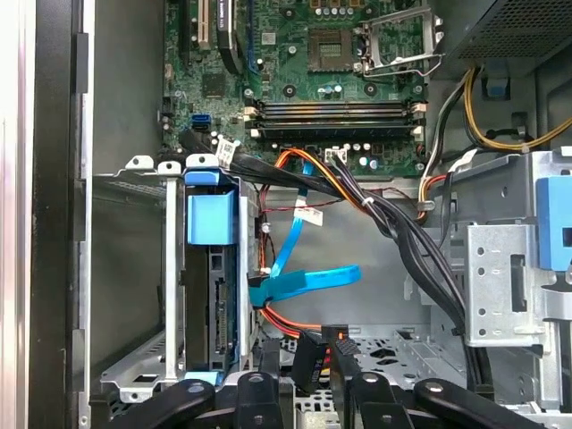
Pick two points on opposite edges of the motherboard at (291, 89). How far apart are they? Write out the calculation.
Physical span ≈ 24.2 cm
Edges: (164, 89), (424, 89)
Span in pixels = 424 − 164 = 260 px
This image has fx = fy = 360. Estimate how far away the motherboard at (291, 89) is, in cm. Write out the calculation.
Depth = focal length × physical span ÷ span in pixels = 360 × 24.2 ÷ 260 = 33.5 cm
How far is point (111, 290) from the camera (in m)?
0.237
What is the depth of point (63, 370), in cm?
17.1
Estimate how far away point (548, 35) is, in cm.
26.0
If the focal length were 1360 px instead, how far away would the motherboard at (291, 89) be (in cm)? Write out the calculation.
Depth = focal length × physical span ÷ span in pixels = 1360 × 24.2 ÷ 260 = 126.6 cm
